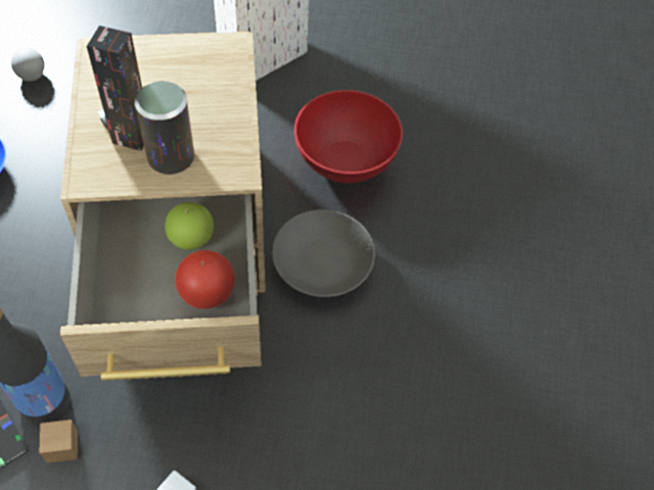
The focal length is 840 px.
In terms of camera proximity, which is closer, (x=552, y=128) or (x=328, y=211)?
(x=328, y=211)

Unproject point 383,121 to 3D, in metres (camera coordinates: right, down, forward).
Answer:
(0.102, -0.223, 1.524)

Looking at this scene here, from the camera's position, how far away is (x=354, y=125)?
1.55 meters

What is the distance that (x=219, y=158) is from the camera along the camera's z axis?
3.812 feet

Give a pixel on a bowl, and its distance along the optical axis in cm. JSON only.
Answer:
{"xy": [347, 135], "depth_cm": 155.4}

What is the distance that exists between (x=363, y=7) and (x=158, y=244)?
30.69 inches

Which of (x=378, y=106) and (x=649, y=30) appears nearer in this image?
(x=378, y=106)

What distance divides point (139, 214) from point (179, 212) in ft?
0.34

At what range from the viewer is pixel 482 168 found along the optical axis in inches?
60.41

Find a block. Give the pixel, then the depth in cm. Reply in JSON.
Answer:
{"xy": [58, 441], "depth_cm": 118.2}

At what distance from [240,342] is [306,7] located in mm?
757

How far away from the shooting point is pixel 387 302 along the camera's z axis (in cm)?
137.7

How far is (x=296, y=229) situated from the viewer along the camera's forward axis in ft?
4.67

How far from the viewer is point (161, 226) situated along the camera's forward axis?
1.26 meters

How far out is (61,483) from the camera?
1.19 m

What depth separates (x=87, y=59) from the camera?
4.107ft

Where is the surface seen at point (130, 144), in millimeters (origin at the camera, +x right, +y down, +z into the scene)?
(-273, -140, 1156)

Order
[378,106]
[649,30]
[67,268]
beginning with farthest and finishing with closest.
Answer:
[649,30] → [378,106] → [67,268]

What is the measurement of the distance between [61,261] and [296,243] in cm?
39.5

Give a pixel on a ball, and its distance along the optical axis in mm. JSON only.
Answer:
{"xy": [28, 63], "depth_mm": 1553}
